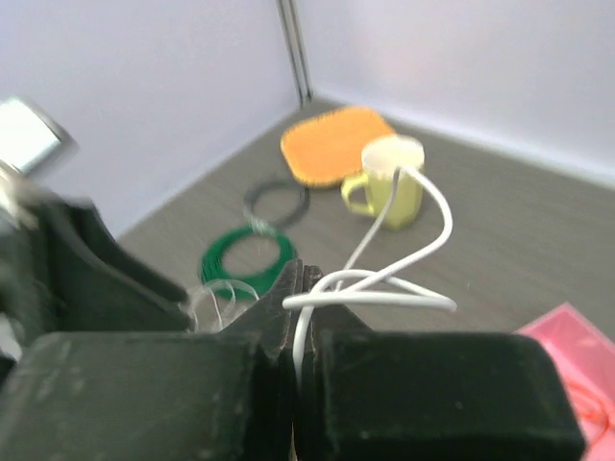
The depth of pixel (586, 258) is 46 cm.
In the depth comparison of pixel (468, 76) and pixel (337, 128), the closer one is pixel (468, 76).
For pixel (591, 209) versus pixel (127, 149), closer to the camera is pixel (591, 209).
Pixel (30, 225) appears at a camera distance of 20 cm.
